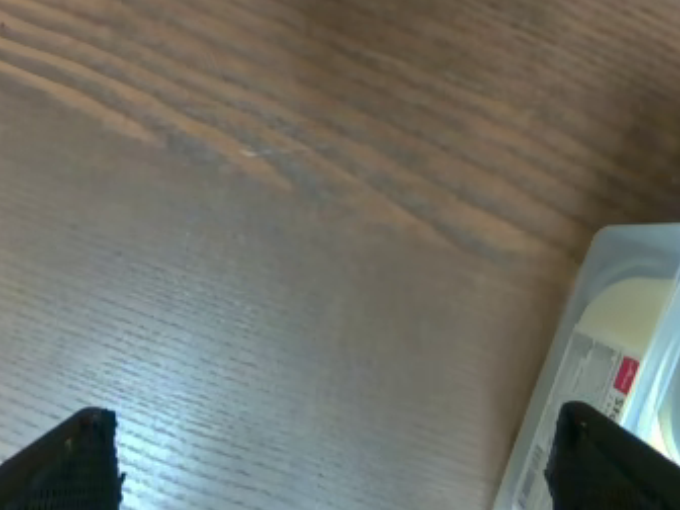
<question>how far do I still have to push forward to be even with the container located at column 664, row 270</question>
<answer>Around 12.2 cm</answer>
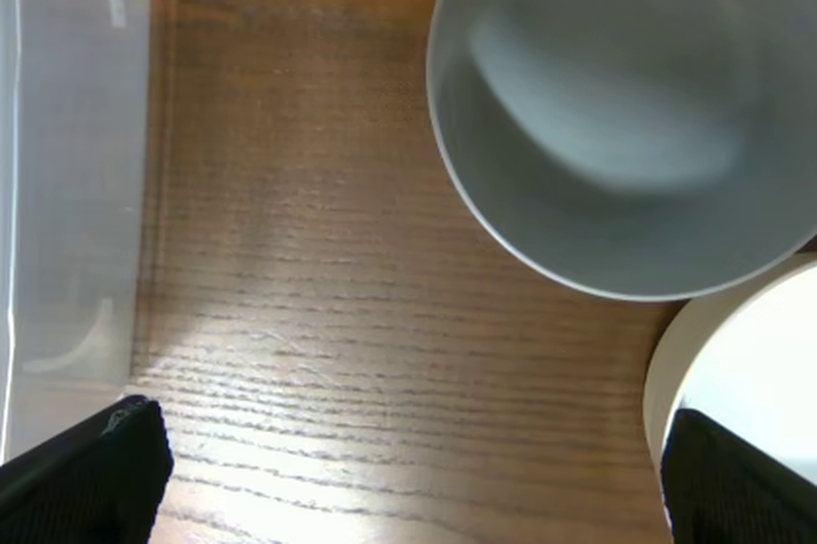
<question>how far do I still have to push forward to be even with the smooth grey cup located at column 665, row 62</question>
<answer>Around 13.6 cm</answer>
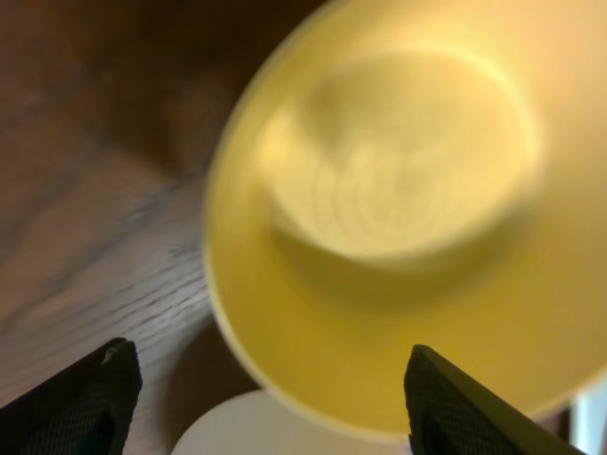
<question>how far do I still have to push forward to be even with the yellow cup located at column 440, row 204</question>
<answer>Around 5.8 cm</answer>
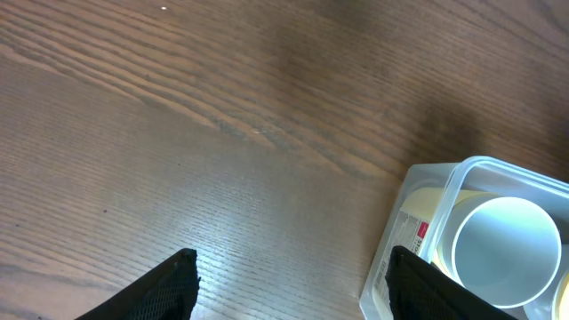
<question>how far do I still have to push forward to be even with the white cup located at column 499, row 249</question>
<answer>Around 10.7 cm</answer>
